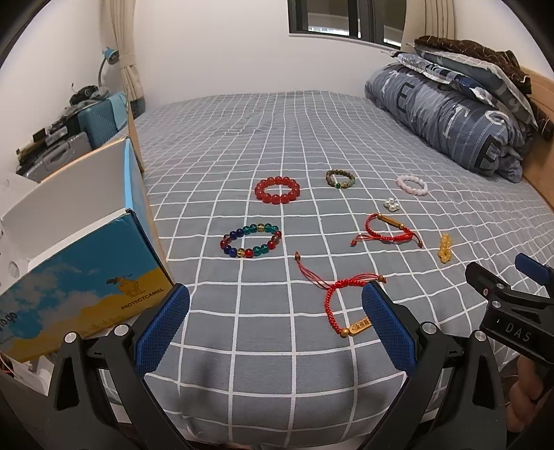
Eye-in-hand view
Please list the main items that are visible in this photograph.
The photograph shows a bed with a striped cover, several beaded loops and red cords, folded bedding, an open box, a curtain, a window and black gripper parts.

Is the spot at (167, 134) less than 2m away from where the picture was taken? Return a boolean.
True

The spot at (408, 147) and the spot at (205, 382): which one is nearer to the camera?
The spot at (205, 382).

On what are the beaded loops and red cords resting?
On a grey striped bed cover

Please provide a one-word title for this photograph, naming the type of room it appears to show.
Bedroom

what is distance of the spot at (446, 167) to the camera
0.434m.

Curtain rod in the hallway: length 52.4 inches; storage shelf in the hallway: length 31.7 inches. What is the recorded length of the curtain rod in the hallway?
The recorded length of the curtain rod in the hallway is 52.4 inches.

Which one is deeper in the image, the bed at (277, 138) or the spot at (196, 241)?
The bed at (277, 138).

